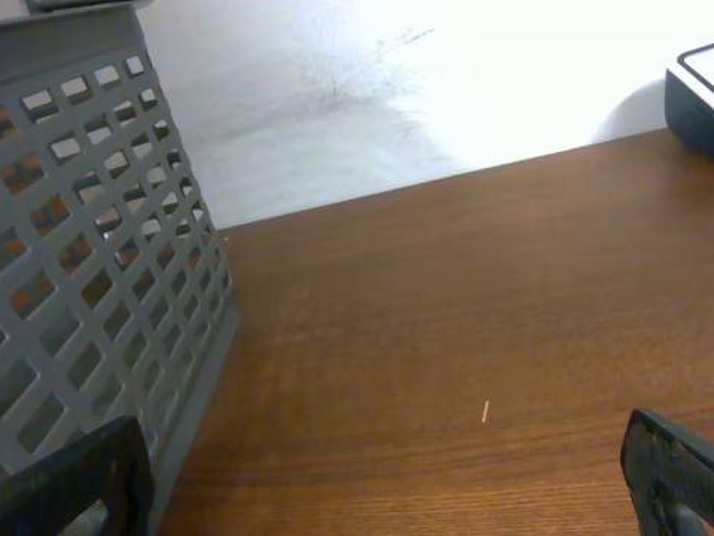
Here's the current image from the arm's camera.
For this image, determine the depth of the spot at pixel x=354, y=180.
Depth: 64.6 cm.
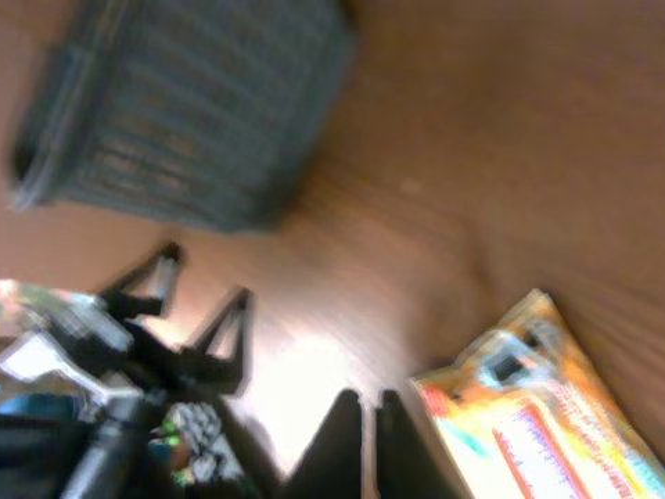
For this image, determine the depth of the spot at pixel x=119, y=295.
Depth: 39.3 cm.
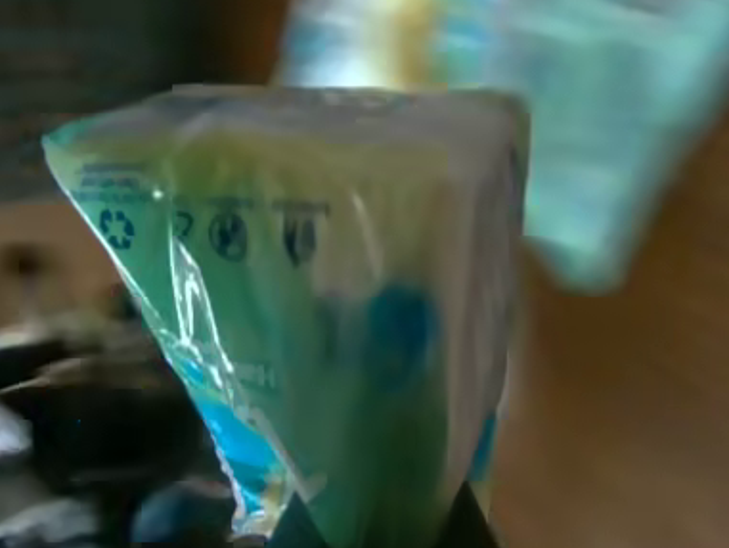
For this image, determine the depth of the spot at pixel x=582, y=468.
Depth: 29.3 cm.
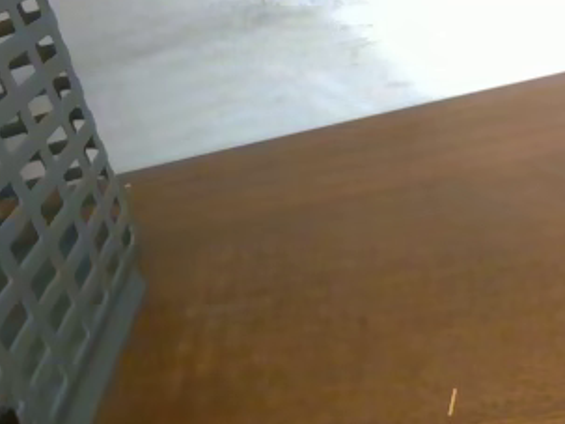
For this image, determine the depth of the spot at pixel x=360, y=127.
Depth: 61.5 cm.
